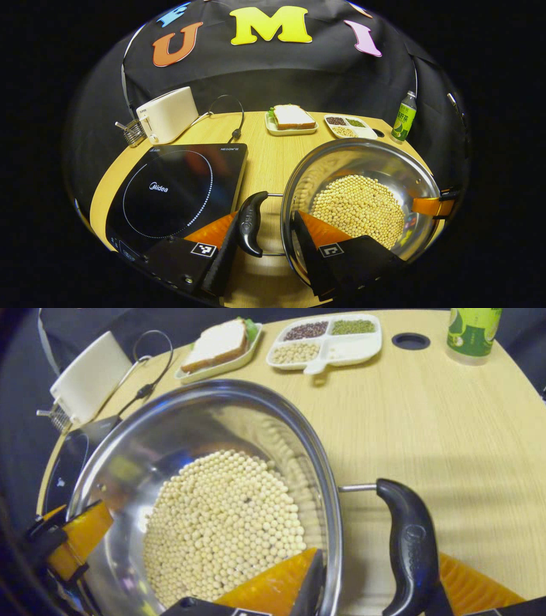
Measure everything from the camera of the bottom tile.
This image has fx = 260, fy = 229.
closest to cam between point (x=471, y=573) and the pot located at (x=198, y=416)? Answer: Point (x=471, y=573)
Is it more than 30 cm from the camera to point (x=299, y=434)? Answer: No
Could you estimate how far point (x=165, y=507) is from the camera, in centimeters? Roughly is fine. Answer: 25 cm
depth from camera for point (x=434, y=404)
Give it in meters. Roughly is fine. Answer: 0.22 m
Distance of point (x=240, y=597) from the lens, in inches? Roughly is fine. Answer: 4 in
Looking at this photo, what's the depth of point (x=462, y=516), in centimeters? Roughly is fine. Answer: 15 cm
